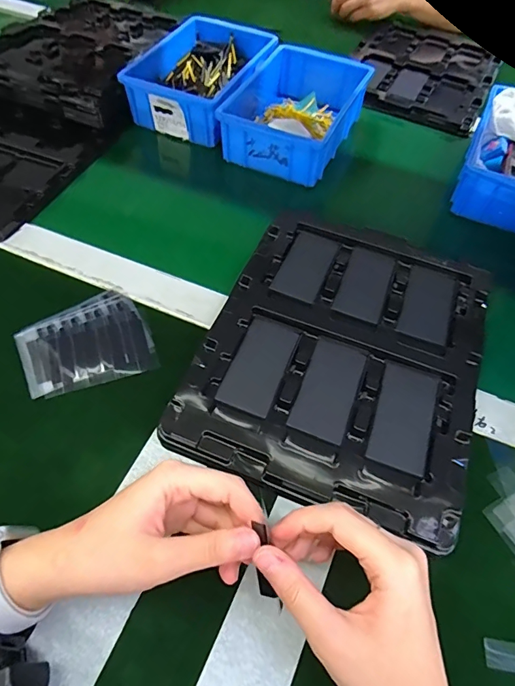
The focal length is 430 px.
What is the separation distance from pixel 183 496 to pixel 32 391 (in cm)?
19.5

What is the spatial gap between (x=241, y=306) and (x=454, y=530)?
0.780 ft

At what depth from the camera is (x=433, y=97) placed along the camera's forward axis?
0.649 metres

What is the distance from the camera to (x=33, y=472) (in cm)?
32.5

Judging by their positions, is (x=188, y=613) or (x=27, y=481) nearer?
(x=188, y=613)

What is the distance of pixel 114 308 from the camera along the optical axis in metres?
0.412

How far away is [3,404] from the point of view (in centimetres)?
35.8

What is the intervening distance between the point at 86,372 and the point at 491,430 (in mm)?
347

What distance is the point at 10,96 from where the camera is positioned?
585 mm

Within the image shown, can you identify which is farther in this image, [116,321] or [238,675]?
[116,321]

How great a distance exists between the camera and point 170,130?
0.574 m

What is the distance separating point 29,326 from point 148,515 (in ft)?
0.803

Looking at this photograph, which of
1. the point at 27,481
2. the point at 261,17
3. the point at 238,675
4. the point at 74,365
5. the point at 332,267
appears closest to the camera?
the point at 238,675

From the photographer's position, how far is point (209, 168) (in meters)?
0.599

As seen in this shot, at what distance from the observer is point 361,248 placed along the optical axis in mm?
438

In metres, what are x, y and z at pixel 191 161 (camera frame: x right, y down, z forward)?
(-0.092, -0.255, 0.600)

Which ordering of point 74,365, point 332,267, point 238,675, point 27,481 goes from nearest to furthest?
point 238,675, point 27,481, point 74,365, point 332,267

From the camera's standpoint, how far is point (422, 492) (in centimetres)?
30.1

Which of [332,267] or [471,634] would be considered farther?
[332,267]

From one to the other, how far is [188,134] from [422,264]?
1.146 feet

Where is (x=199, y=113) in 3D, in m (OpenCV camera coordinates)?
(-0.073, -0.286, 0.534)

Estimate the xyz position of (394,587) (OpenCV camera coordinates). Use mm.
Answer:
(66, 118, 206)

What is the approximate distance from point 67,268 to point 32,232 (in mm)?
75
